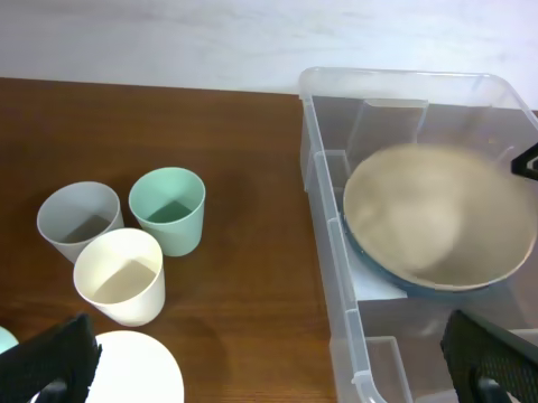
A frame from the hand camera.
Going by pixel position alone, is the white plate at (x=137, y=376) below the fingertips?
yes
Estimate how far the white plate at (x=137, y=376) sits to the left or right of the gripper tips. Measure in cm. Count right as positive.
-12.5
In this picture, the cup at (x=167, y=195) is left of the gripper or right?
left
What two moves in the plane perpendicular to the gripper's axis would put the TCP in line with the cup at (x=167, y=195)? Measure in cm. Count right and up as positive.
-12.2, -10.5
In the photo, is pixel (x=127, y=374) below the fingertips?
yes
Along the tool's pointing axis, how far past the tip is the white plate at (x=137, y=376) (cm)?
15.5
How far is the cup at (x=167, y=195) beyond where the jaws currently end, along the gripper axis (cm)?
30.8
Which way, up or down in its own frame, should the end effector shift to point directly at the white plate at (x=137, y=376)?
down
